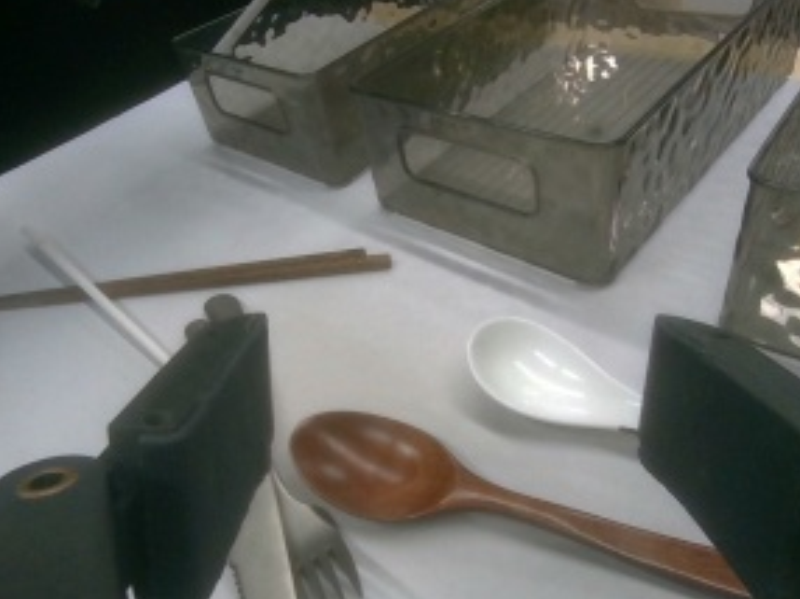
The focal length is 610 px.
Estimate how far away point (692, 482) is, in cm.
8.8
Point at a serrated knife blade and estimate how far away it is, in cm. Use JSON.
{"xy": [261, 561], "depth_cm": 20.2}
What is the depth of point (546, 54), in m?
0.456
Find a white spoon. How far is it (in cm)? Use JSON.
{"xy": [535, 373], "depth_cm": 24.4}
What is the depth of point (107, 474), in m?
0.067
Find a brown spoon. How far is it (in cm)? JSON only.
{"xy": [376, 466], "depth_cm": 21.9}
